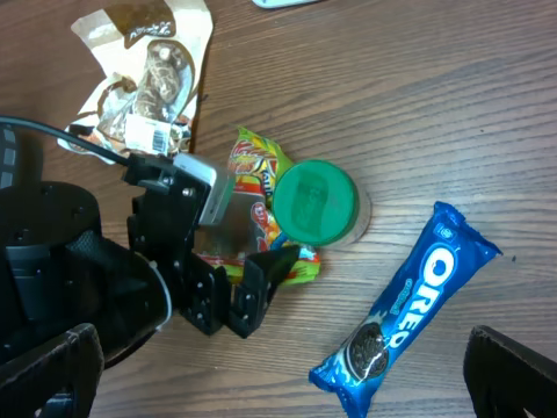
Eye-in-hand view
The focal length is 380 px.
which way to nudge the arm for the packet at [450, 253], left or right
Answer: right
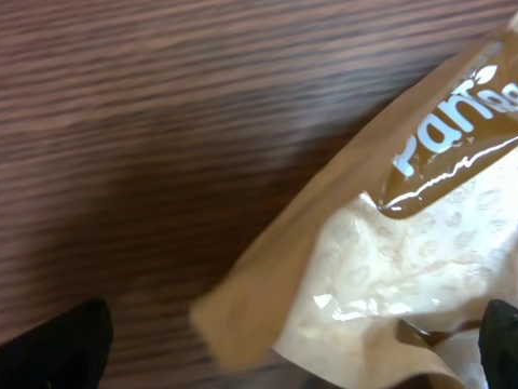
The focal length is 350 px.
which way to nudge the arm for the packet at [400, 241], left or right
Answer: right
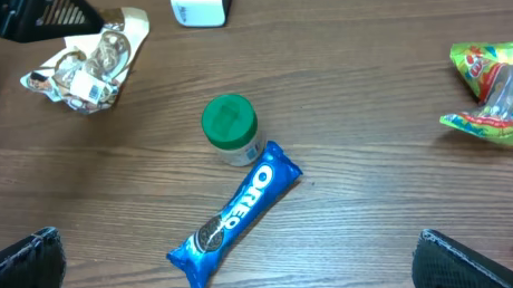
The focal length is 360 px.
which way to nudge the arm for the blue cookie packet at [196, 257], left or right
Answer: left
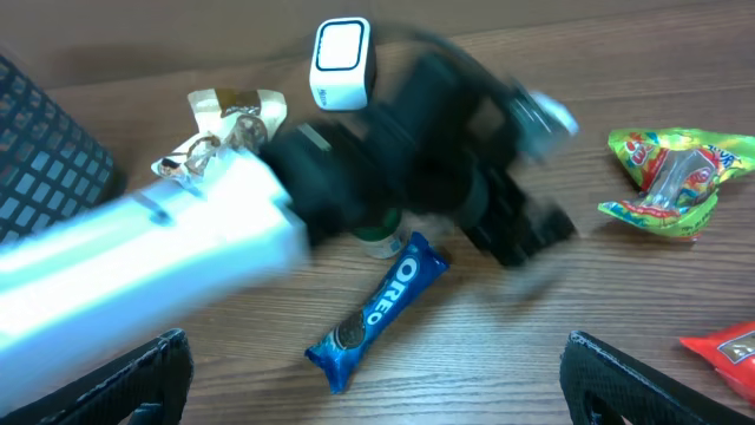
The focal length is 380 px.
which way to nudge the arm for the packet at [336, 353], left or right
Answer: left
